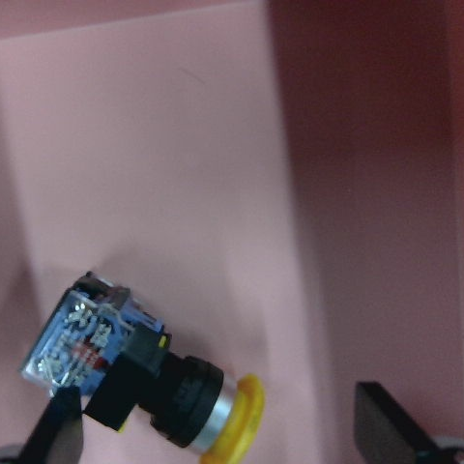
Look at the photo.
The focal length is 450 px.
Hand cam up/down from the tool axis for the button at pixel column 145, row 372 - Up
the button at pixel column 145, row 372 L/R of the jaws - Left
